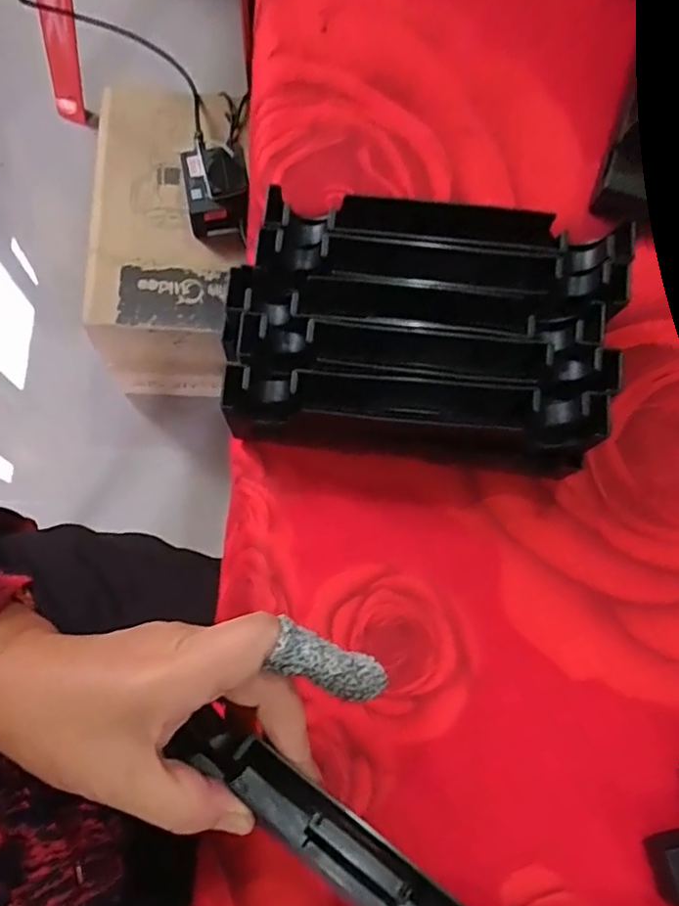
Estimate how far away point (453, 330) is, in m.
0.33
